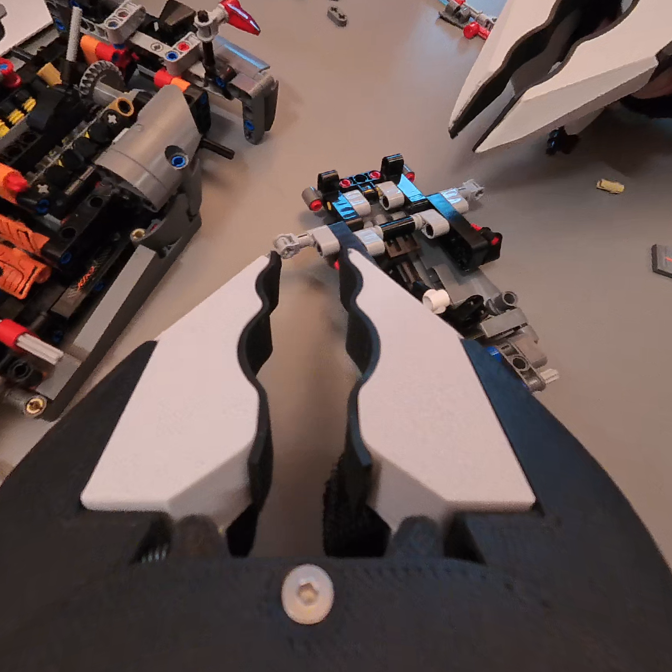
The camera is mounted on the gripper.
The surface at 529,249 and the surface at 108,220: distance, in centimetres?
I get 19.6 centimetres.
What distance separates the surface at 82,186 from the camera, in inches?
Approximately 6.0 inches.
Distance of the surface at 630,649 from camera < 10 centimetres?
Yes
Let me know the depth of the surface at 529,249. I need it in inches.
The depth is 8.5 inches.
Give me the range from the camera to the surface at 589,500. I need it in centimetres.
Estimated at 6.8 centimetres.
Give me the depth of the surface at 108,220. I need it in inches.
Depth: 6.4 inches.
